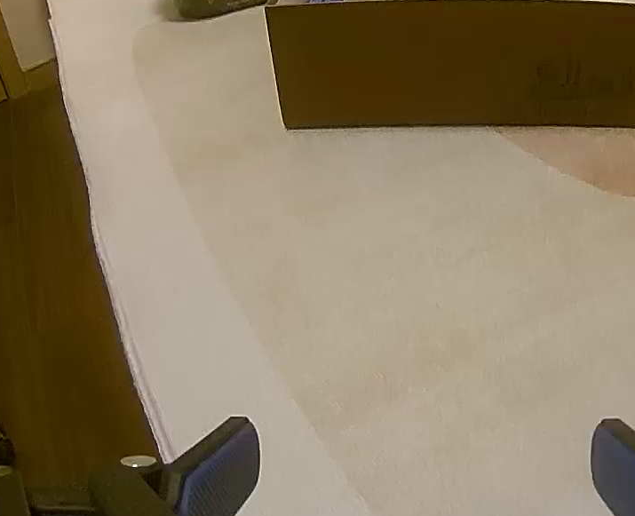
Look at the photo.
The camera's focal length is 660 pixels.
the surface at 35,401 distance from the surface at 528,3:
38 inches
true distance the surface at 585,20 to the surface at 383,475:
15 inches
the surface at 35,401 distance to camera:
40 inches
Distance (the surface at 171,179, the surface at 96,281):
29 inches
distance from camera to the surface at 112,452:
37 inches
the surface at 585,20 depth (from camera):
18 inches
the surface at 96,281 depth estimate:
48 inches
